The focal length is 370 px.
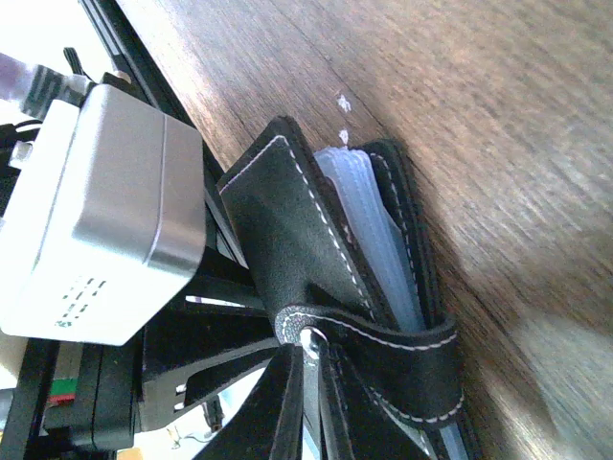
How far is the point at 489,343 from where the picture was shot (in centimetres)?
7.8

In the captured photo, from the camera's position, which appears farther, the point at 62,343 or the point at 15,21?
the point at 15,21

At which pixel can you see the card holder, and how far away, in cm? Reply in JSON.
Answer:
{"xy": [287, 240], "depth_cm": 9.6}

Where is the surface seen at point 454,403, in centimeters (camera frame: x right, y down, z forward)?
(3.2, 3.7, 7.9)

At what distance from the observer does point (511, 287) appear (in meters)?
0.07

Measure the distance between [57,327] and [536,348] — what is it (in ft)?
0.30

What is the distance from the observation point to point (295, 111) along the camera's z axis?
11.3cm

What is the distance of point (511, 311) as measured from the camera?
0.232ft

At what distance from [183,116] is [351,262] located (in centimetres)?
19.4

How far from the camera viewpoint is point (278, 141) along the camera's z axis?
8.3 cm

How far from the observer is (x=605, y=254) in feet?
0.17

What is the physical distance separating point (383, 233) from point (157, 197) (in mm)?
47

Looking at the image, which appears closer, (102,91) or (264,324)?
(102,91)

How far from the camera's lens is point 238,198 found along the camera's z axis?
11.1 cm

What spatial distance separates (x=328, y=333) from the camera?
0.09m

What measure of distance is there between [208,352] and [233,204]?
4.8 cm

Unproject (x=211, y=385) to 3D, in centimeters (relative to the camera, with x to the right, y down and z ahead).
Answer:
(-3.7, 6.2, 14.8)

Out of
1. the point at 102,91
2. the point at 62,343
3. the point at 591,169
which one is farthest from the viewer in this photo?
the point at 62,343
